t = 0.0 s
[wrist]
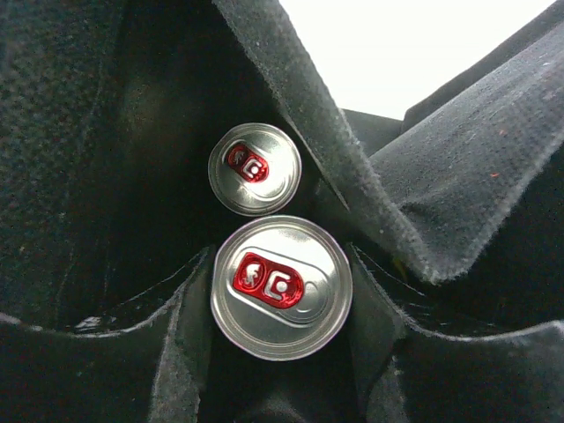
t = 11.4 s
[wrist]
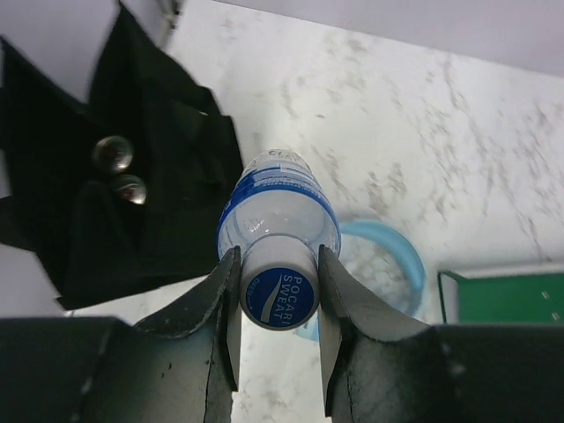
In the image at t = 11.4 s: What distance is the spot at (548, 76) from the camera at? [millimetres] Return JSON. {"estimate_mm": 589}
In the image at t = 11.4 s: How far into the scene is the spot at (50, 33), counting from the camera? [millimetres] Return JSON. {"estimate_mm": 425}
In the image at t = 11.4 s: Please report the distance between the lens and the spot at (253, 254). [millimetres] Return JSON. {"estimate_mm": 128}
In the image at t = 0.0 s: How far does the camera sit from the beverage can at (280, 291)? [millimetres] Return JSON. {"estimate_mm": 122}
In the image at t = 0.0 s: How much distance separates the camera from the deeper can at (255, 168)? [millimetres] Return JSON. {"estimate_mm": 189}
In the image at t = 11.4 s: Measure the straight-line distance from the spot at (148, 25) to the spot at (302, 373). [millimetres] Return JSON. {"estimate_mm": 653}
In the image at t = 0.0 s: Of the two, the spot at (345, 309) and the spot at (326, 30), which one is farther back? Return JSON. {"estimate": "spot at (326, 30)"}
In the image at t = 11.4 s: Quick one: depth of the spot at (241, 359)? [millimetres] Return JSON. {"estimate_mm": 526}
